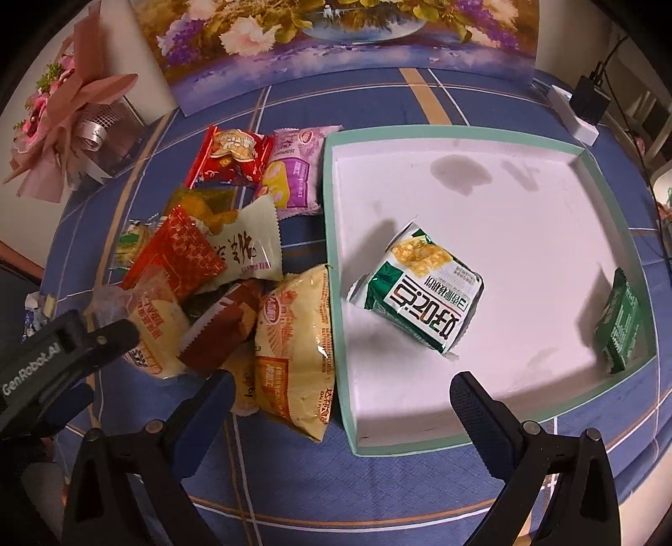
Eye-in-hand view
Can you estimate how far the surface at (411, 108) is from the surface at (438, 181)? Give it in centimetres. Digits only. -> 11.6
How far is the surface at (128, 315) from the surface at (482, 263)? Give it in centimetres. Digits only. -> 24.0
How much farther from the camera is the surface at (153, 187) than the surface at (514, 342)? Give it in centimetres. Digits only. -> 10.7
